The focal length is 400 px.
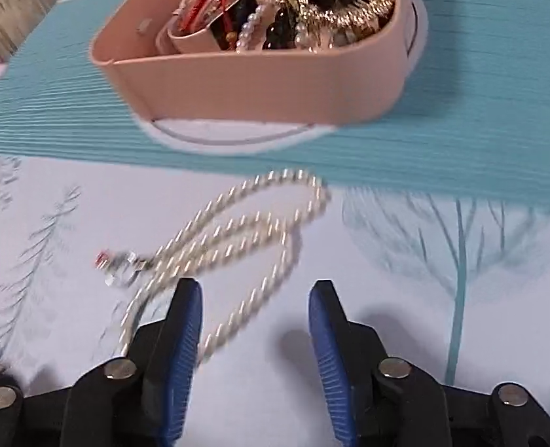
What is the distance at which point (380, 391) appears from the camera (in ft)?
0.257

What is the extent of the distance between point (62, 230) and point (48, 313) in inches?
2.00

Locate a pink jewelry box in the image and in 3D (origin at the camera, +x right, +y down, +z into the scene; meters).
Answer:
[255,86], at (-0.009, -0.064, 0.180)

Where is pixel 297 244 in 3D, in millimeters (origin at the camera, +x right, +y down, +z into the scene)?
(9, 9, 166)

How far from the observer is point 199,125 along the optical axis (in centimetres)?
21.5

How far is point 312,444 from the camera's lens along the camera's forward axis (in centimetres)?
12.8

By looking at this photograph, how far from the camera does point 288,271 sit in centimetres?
16.2

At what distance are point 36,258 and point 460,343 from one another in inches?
8.74

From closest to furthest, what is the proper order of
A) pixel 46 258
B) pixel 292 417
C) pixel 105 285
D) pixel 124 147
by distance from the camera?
pixel 292 417 < pixel 105 285 < pixel 46 258 < pixel 124 147

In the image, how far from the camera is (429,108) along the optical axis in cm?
17.9

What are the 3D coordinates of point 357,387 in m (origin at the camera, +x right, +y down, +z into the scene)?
(0.017, 0.034, 0.077)

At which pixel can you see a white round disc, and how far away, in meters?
[235,141], 0.202 meters

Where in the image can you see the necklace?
(255, 223)

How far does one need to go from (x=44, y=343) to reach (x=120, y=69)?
0.151m

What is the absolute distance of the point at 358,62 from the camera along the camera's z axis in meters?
0.152

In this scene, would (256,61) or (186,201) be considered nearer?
(256,61)

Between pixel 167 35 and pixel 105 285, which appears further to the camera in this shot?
pixel 167 35

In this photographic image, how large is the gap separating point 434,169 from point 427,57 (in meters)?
0.074

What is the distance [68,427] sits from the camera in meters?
0.060

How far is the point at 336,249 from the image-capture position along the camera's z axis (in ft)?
0.528
